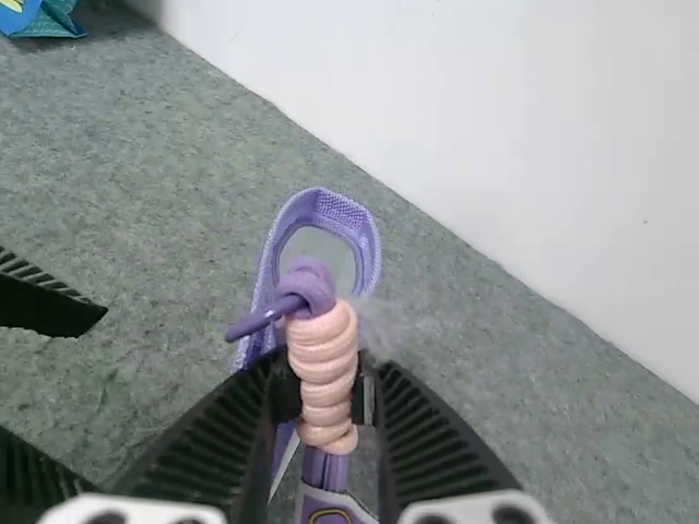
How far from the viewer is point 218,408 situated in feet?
0.32

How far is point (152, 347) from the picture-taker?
35.8cm

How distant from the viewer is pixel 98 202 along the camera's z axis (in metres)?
0.42

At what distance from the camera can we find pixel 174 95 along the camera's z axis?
1.773 feet

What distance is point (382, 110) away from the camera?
523 millimetres

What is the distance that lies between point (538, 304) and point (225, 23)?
1.544ft

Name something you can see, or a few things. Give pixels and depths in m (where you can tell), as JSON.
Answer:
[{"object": "white wall", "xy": [492, 130], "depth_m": 0.474}, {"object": "pouch", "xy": [321, 225]}]

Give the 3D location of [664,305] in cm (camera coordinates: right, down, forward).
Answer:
(30.0, 4.2, 48.8)

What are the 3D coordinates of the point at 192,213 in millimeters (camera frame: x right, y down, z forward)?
(-152, -45, 447)

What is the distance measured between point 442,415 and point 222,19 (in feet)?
1.91

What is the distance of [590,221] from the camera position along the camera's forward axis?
1.566 feet

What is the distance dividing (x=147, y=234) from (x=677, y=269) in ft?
1.57

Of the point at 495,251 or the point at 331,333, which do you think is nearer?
the point at 331,333

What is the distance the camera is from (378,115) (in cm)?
52.8

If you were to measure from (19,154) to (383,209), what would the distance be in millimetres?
341

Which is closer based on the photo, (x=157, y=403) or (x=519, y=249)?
(x=157, y=403)

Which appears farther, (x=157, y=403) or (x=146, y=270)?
(x=146, y=270)

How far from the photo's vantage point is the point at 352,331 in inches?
4.57
